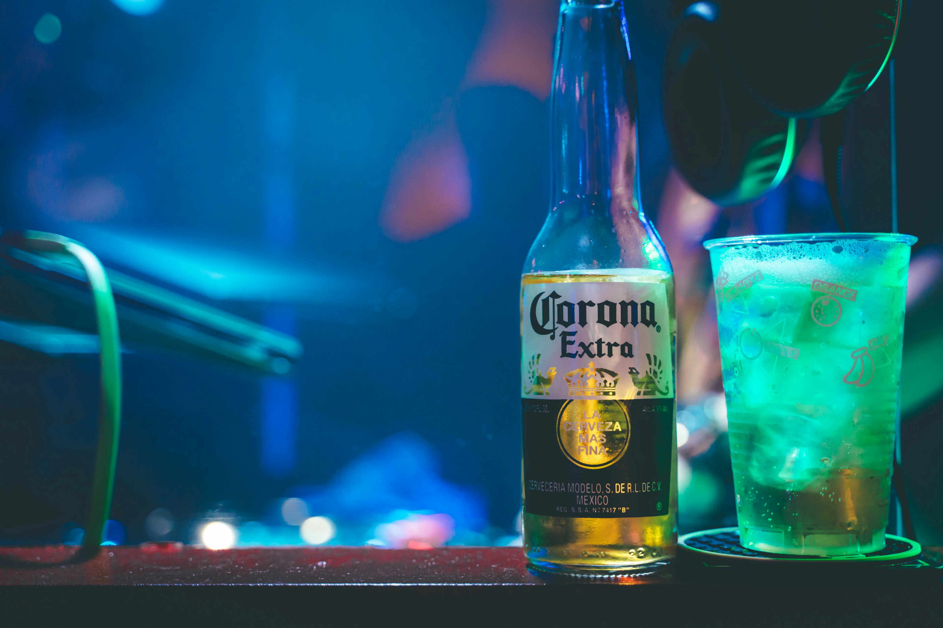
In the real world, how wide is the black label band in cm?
5.8 centimetres
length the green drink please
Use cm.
12.5 centimetres
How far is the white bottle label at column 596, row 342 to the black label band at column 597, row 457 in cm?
4.5 centimetres
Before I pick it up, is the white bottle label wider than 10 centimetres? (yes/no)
No
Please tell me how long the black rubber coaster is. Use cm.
9.8 centimetres
